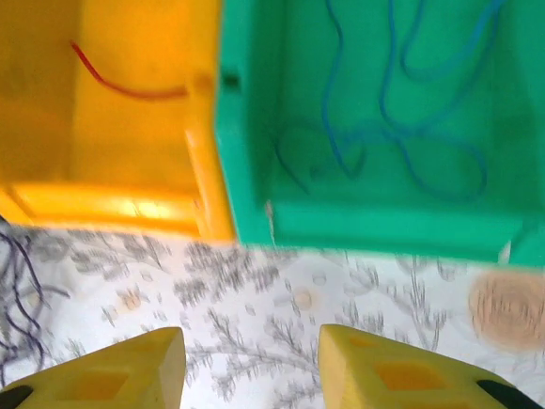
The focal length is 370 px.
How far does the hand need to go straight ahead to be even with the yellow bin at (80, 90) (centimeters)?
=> Approx. 15.0cm
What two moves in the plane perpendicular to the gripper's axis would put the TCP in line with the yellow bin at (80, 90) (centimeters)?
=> Left 9.7cm and up 4.1cm
